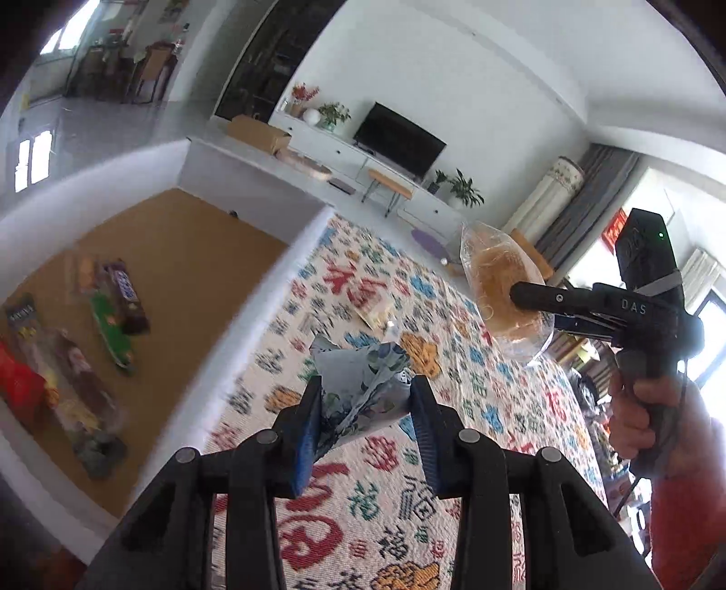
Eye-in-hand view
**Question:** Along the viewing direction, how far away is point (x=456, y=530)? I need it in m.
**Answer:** 0.24 m.

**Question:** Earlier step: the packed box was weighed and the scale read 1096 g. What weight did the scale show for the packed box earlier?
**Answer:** The scale showed 1096 g.

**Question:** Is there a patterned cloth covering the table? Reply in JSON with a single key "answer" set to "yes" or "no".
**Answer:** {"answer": "yes"}

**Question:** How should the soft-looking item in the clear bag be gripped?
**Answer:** Gently, without squashing it.

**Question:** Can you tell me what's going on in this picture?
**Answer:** A gripper holds a crinkled silvery packet over a table with a colourful cloth, next to an open box of packaged items, while a second, hand-held gripper on the right holds a clear bag with something light brown inside.

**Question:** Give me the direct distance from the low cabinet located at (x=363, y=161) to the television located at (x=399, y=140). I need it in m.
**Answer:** 0.45 m.

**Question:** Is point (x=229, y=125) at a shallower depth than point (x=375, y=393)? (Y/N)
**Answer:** N.

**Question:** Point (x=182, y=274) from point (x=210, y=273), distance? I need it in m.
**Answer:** 0.04 m.

